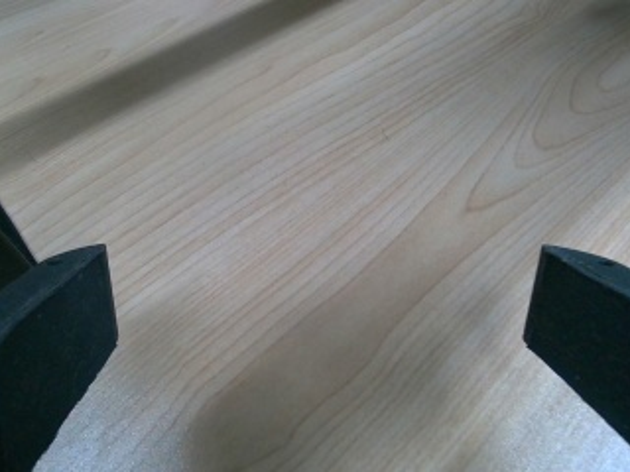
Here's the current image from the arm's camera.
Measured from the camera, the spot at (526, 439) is 11 cm away.
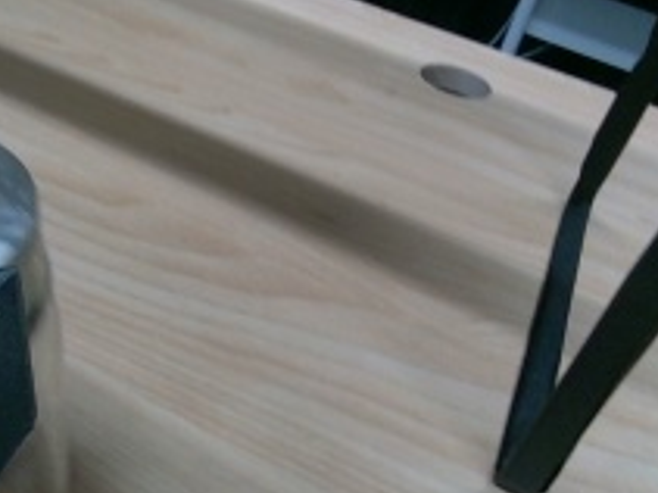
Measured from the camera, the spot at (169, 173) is 31 cm away.
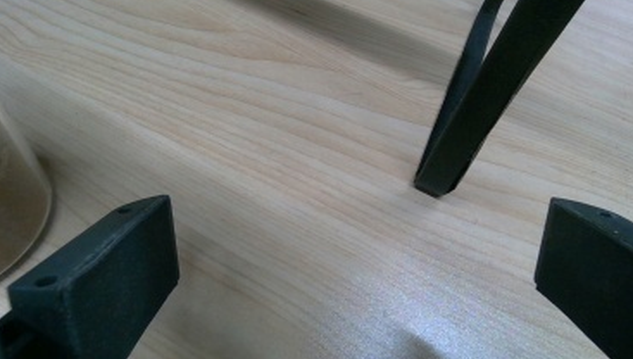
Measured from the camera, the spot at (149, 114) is 15 cm away.
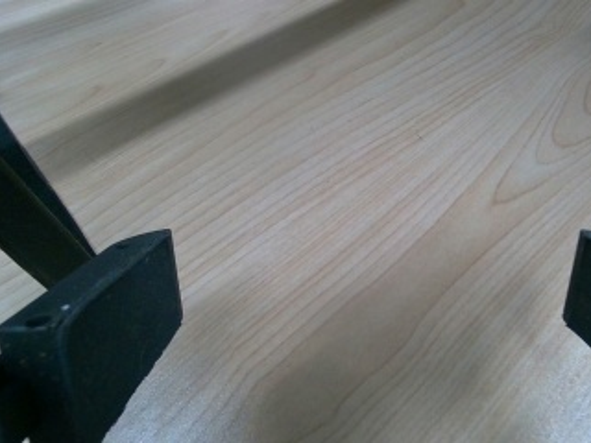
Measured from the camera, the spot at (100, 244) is 16 cm away.
